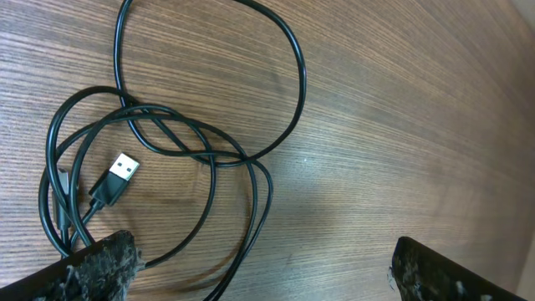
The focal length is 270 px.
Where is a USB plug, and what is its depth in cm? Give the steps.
Pixel: (110, 186)
Opposite edges: (95, 206), (131, 158)
Apparent size = sqrt((131 - 95)^2 + (206 - 158)^2) = 60 px
Real size ≈ 3.4 cm
Distance = focal length * real size / apparent size = 270 * 3.4 / 60 = 15.3 cm
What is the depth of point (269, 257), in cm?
24.0
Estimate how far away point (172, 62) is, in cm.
16.9
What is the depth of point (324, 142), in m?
0.250
